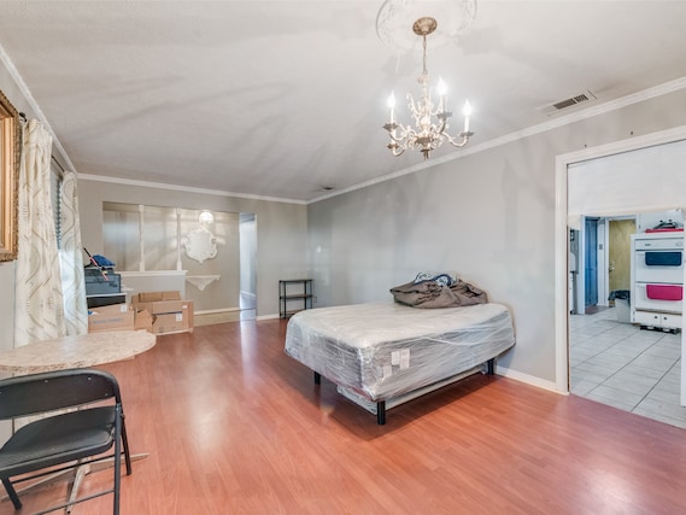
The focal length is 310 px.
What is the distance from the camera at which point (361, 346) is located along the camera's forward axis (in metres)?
2.08

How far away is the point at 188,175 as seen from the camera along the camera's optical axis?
4710 mm

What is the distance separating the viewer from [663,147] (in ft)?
7.22

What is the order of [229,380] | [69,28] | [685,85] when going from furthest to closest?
[229,380]
[685,85]
[69,28]

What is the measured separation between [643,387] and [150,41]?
4619mm

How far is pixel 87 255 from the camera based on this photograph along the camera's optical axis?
4268mm

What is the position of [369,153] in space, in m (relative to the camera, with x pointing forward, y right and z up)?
(3.69, 0.32, 1.23)

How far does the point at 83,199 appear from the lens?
15.5 feet

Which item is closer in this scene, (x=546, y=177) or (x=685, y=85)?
(x=685, y=85)

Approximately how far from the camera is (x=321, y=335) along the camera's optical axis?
2.46 metres

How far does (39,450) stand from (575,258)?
7579 millimetres

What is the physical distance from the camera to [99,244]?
4843 mm

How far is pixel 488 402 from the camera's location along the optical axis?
2.61 metres

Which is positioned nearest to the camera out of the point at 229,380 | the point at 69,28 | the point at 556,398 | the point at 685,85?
the point at 69,28

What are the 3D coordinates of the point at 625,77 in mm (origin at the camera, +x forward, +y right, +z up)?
(2067, 1946, 1238)

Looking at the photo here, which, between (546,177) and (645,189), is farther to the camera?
(546,177)

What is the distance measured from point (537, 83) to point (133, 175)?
5.18 metres

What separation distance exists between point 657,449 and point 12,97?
4712 millimetres

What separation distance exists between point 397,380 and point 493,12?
2199 mm

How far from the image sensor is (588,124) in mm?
2556

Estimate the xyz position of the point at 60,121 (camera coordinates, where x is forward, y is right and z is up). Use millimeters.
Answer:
(2878, -2498, 1210)

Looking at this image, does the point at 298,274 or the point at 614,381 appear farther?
the point at 298,274

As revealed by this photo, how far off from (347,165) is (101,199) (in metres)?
3.76
